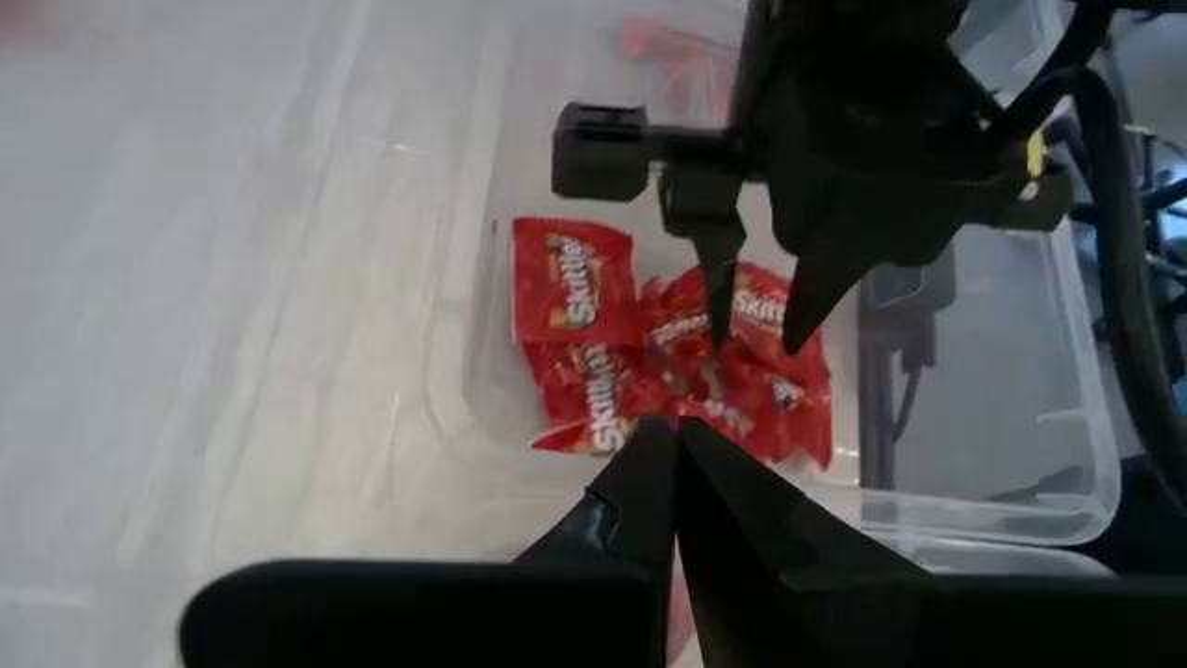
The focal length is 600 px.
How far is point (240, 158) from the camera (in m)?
0.322
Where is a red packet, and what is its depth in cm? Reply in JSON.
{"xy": [575, 307], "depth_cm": 32.4}
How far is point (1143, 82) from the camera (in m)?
2.107
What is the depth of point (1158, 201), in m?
1.638
